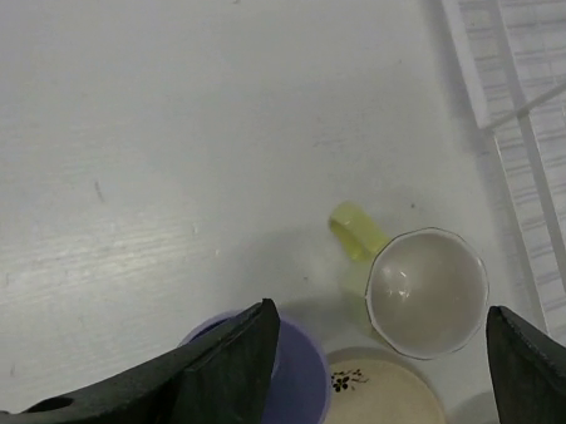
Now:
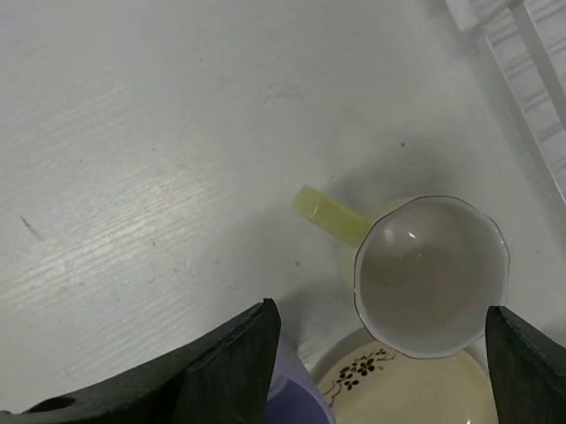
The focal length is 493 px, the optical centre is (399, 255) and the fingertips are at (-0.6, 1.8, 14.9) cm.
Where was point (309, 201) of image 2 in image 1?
[345, 212]
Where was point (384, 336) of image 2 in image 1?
[389, 338]
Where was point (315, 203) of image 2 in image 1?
[350, 214]
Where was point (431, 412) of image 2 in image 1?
out of view
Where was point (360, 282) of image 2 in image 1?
[371, 291]
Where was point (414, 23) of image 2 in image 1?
[442, 119]
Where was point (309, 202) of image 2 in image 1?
[344, 212]
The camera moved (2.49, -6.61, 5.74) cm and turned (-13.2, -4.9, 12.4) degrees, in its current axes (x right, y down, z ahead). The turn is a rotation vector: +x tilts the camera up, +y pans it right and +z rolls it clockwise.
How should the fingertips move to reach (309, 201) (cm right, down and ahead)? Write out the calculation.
Match in image 1: (345, 212)
Lens distortion: small
Corrected for the turn = (345, 212) rotated by (13.2, 4.9, -12.4) degrees = (365, 103)
Parallax in y = 103 - 201 = -98 px
Pixels from centre = 103 - 255 = -152 px
Depth = (focal length * move down - pixels from centre * move ahead) / parallax = (493 * (-6.61) - (-152) * 5.74) / (-98) = (-3258.73 - (-872.48)) / (-98) = -2386.25 / (-98) = 24.3 cm
Right of the camera = (x - centre x) * depth / focal length = (309 - 399) * 24.3 / 493 = -4.4 cm
Down from the camera = (y - centre y) * depth / focal length = (201 - 255) * 24.3 / 493 = -2.7 cm
From the fingertips = (right, down, depth) - fingertips = (-4.4, -2.7, 24.3) - (-0.6, 1.8, 14.9) = (-3.8, -4.5, 9.4) cm
Is that point where the fingertips would close? no
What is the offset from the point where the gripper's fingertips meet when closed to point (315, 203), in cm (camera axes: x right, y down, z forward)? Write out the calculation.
Match in image 1: (350, 214)
Lens distortion: small
Corrected for the turn = (350, 214) rotated by (13.2, 4.9, -12.4) degrees = (370, 104)
Parallax in y = 104 - 203 = -99 px
Pixels from centre = 104 - 255 = -151 px
Depth = (focal length * move down - pixels from centre * move ahead) / parallax = (493 * (-6.61) - (-151) * 5.74) / (-99) = (-3258.73 - (-866.74)) / (-99) = -2391.99 / (-99) = 24.2 cm
Right of the camera = (x - centre x) * depth / focal length = (315 - 399) * 24.2 / 493 = -4.1 cm
Down from the camera = (y - centre y) * depth / focal length = (203 - 255) * 24.2 / 493 = -2.6 cm
From the fingertips = (right, down, depth) - fingertips = (-4.1, -2.6, 24.2) - (-0.6, 1.8, 14.9) = (-3.5, -4.4, 9.3) cm
Is that point where the fingertips would close? no
